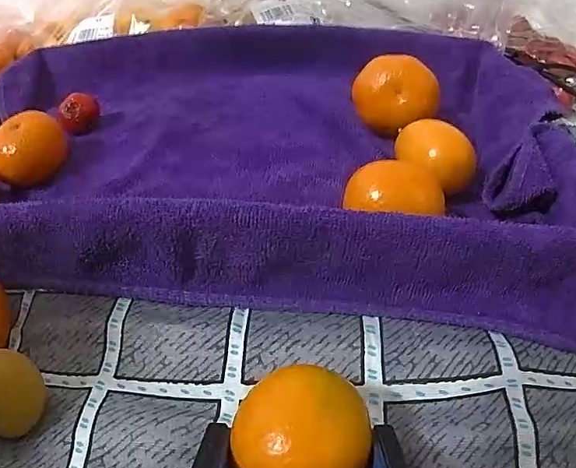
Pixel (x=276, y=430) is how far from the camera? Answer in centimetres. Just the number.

9.6

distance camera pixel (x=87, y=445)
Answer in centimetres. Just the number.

11.9

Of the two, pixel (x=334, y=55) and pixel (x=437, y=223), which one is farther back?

pixel (x=334, y=55)

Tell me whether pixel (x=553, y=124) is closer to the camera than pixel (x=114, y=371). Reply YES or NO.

NO

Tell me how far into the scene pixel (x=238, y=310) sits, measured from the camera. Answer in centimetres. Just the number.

15.5

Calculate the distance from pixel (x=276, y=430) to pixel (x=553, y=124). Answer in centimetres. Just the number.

17.7

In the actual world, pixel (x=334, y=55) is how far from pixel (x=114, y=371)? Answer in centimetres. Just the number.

23.3

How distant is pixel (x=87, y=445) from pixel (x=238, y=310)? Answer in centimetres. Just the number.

6.5

